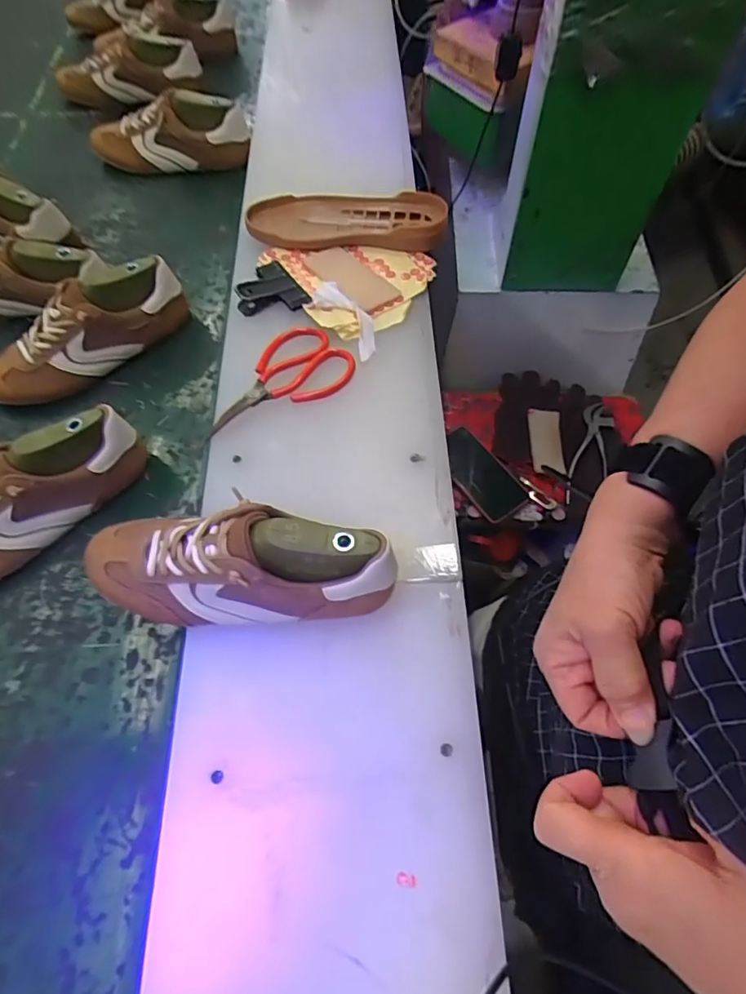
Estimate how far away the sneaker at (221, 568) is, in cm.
44.0
